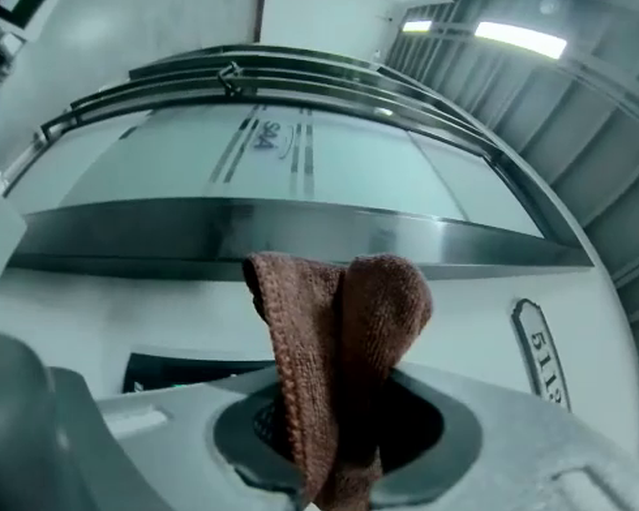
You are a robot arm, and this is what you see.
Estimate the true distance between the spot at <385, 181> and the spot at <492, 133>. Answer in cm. 205.7 cm
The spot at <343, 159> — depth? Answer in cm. 49.9 cm
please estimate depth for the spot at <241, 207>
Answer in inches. 8.8 in
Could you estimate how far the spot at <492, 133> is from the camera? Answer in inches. 52.8 in
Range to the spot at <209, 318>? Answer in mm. 180 mm
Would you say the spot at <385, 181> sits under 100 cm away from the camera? yep
